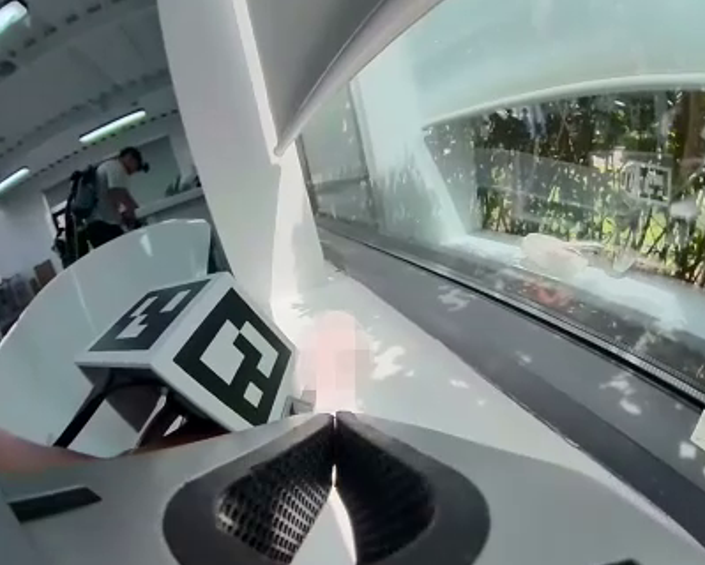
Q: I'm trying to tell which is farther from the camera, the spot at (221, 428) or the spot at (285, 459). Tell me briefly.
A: The spot at (221, 428), by depth.
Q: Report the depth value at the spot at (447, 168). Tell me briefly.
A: Roughly 587 mm.
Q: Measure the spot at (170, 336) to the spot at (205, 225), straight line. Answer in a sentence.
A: It's about 954 mm.
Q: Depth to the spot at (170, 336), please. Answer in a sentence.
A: I'd estimate 91 mm.
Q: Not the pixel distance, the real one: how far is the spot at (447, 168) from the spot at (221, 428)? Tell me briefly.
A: Roughly 654 mm in a straight line.
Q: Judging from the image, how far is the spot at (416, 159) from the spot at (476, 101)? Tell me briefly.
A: Approximately 233 mm.
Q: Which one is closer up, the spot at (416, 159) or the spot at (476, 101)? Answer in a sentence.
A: It looks like the spot at (476, 101) is nearer.
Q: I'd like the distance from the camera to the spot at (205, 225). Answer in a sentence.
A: The camera is 888 mm from the spot at (205, 225).
